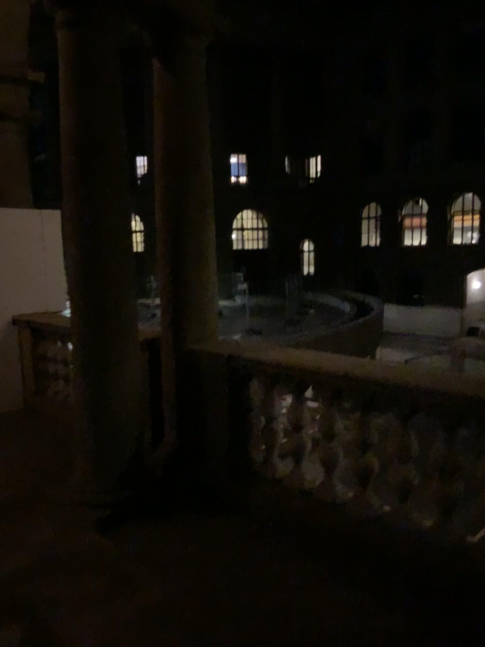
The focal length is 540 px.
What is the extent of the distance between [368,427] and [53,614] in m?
1.72

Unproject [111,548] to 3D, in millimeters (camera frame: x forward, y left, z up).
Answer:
(2938, 706, -1257)

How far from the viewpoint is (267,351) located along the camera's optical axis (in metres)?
3.25

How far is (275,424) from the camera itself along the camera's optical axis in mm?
3240

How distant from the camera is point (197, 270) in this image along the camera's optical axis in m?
3.66

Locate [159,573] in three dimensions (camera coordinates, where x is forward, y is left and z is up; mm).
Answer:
(2693, 409, -1278)

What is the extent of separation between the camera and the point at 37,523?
3230 mm

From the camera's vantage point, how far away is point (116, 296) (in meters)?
3.20

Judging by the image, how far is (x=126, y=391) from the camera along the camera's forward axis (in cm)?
336

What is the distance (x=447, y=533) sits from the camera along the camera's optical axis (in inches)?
100

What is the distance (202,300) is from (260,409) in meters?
0.85

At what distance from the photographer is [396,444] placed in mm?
2703

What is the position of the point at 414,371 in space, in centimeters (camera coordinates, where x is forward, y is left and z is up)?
(254, -81, -26)

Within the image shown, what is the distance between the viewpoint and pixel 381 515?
2.78m
